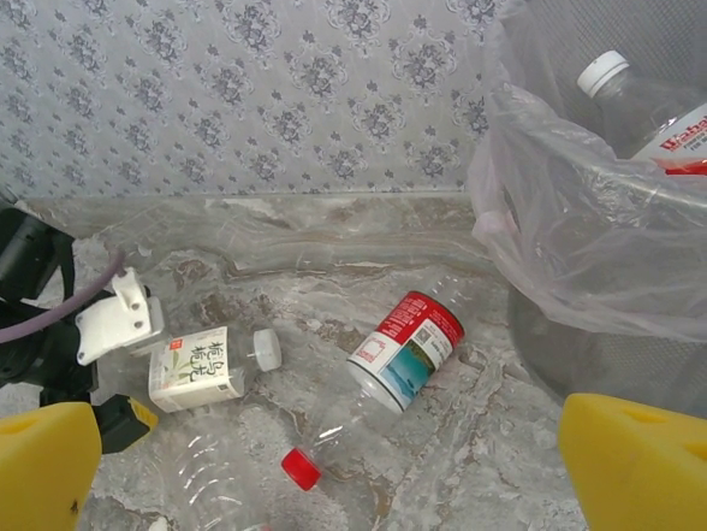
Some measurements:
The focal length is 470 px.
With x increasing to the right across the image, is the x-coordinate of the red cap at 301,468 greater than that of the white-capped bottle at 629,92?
No
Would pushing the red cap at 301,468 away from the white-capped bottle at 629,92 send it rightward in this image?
No
